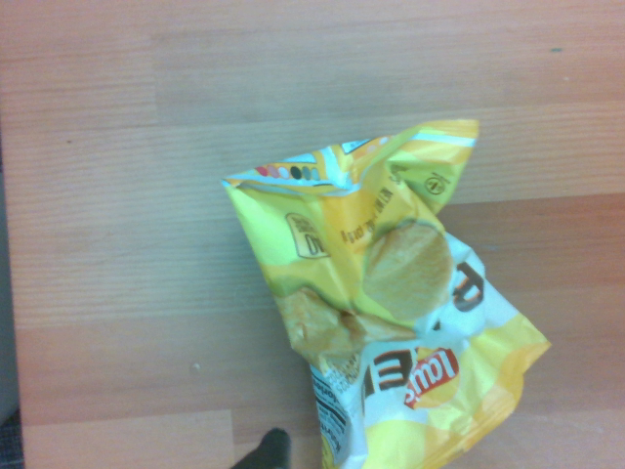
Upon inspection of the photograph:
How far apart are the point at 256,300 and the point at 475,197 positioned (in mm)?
103

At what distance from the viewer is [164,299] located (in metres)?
0.248

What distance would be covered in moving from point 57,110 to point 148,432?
0.138 m

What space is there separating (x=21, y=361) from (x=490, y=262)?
19.8 cm

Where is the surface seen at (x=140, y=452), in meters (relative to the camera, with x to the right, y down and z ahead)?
(-0.072, 0.092, 0.246)

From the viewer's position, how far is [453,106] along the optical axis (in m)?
0.254

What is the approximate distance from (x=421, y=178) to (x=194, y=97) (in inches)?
4.06

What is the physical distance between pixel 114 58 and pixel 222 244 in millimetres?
89

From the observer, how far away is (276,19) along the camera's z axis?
25.1 centimetres

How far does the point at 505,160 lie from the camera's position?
0.838 feet

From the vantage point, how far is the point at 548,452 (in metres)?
0.256

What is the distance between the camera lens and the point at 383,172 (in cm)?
20.5

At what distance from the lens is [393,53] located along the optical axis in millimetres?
253

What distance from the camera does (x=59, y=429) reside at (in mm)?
244

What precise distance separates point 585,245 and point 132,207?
0.193 meters

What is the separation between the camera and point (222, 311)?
24.9cm

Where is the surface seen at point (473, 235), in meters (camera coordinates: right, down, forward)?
(0.068, 0.003, 0.254)

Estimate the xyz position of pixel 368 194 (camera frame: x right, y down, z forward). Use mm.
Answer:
(19, -12, 205)
